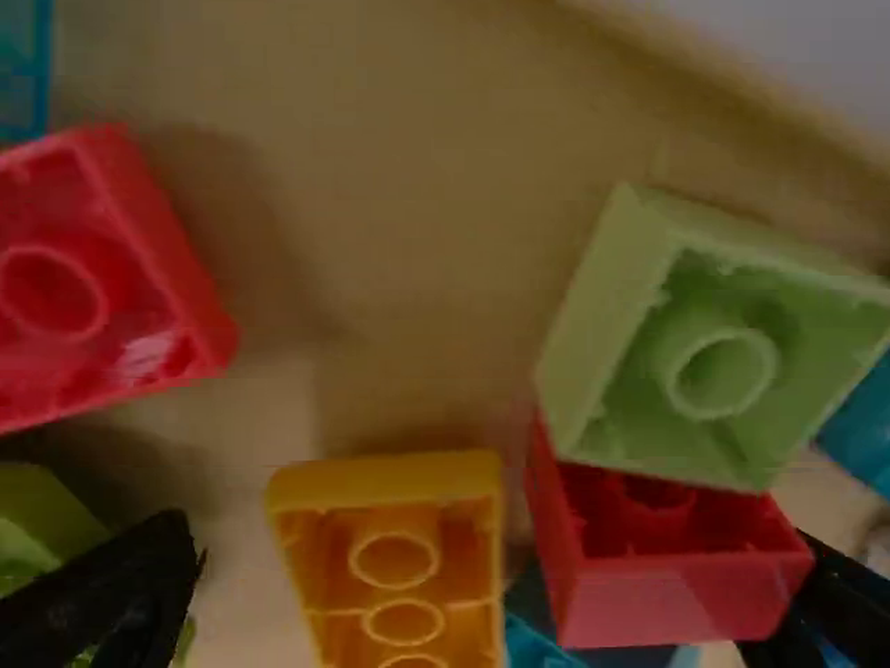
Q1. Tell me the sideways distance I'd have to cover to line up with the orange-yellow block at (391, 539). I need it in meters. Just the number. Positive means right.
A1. -0.011

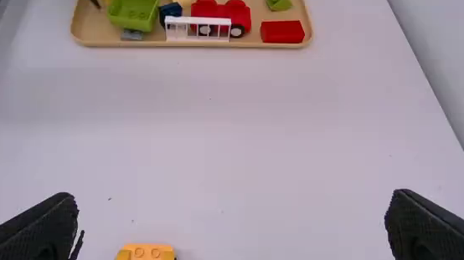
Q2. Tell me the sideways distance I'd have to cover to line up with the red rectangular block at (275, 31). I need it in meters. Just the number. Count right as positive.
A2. 0.064

